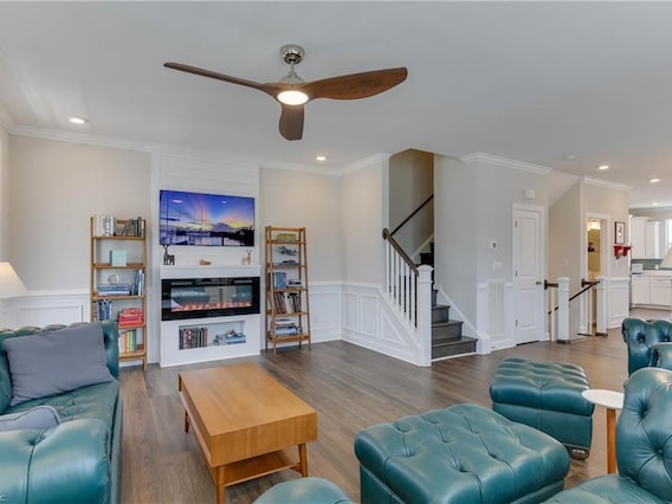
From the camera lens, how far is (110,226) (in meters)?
4.53

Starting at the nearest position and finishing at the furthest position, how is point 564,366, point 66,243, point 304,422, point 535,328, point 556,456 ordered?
point 556,456 < point 304,422 < point 564,366 < point 66,243 < point 535,328

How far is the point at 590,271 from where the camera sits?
796cm

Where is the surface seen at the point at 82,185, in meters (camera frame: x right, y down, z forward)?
(-2.98, -0.78, 4.59)

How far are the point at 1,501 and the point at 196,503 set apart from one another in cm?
142

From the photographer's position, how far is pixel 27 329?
2.71 metres

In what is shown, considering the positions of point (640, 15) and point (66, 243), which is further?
point (66, 243)

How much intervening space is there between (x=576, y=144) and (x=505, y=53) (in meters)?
2.84

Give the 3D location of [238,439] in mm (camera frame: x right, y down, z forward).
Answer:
(-514, 992, 2051)

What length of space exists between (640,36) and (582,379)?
2315mm

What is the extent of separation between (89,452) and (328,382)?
3.24 meters

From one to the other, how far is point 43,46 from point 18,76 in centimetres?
68

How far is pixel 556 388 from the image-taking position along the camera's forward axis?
249 centimetres

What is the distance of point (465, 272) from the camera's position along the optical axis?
554cm

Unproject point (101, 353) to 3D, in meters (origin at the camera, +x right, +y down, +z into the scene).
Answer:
(-1.64, 0.71, 2.73)

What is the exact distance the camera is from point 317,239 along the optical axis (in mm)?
6132

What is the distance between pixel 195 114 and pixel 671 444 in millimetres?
4175

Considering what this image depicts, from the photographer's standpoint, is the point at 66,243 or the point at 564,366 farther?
the point at 66,243

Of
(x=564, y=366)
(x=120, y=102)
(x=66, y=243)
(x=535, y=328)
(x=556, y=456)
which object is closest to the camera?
(x=556, y=456)

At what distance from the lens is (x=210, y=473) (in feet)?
7.86

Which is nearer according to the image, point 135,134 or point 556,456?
point 556,456

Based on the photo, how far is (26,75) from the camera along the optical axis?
307cm

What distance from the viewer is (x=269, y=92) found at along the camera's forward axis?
8.63 feet
